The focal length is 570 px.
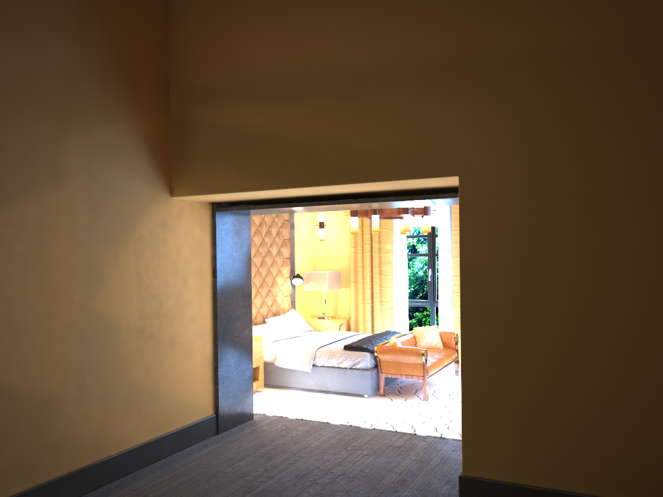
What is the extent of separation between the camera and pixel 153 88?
476cm

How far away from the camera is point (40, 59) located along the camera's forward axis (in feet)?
12.5

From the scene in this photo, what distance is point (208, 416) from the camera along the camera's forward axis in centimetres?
535

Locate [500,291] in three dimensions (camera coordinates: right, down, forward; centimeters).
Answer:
(109, 20, 373)

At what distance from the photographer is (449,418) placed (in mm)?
5837

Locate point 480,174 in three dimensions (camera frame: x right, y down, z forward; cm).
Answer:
(98, -57, 377)

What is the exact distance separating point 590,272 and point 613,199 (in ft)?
1.48

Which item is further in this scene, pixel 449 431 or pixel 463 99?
pixel 449 431

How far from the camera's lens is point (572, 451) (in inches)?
140

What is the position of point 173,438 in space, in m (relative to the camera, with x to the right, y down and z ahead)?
(-1.35, 1.52, 4.90)

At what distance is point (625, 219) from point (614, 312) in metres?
0.55

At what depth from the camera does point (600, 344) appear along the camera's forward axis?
11.4ft

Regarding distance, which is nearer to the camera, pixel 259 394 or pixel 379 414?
pixel 379 414

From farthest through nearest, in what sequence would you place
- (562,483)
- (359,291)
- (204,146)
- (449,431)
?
(359,291) → (449,431) → (204,146) → (562,483)

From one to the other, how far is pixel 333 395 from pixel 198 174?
10.9 ft

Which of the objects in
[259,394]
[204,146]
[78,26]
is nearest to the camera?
[78,26]

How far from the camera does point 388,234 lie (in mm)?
9001

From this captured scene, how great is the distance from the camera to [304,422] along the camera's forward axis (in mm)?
5811

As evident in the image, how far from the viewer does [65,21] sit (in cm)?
400

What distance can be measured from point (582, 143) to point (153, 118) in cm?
329

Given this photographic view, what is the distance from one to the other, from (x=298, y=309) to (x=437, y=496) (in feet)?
18.2

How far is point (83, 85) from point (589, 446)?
13.7 ft

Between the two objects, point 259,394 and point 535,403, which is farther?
point 259,394
